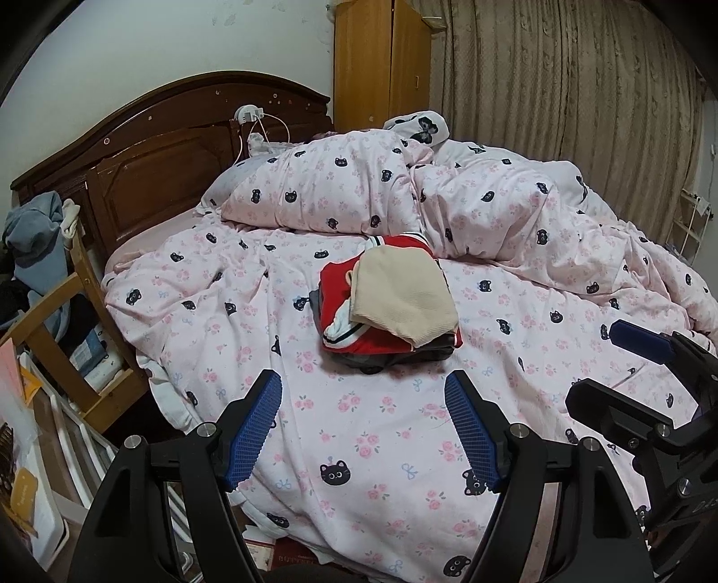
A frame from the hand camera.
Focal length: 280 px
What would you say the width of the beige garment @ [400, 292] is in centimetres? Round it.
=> 12 cm.
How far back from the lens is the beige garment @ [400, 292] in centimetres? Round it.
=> 34 cm.
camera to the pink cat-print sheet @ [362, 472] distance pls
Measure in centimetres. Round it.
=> 24 cm.
